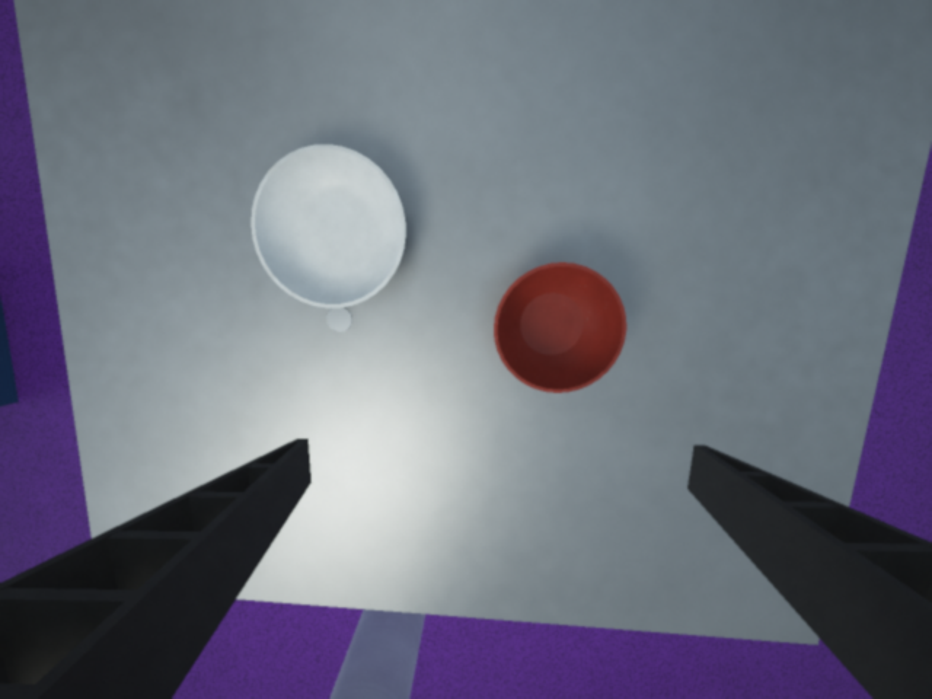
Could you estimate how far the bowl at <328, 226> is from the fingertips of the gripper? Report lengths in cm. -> 30.2 cm
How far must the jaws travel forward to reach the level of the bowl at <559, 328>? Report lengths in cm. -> 24.4 cm
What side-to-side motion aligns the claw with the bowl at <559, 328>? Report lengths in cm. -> 7.3 cm to the right
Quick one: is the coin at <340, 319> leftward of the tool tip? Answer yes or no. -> yes
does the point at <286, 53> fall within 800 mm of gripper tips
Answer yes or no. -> yes
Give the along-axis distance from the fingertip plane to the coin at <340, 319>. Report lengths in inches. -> 10.1 in
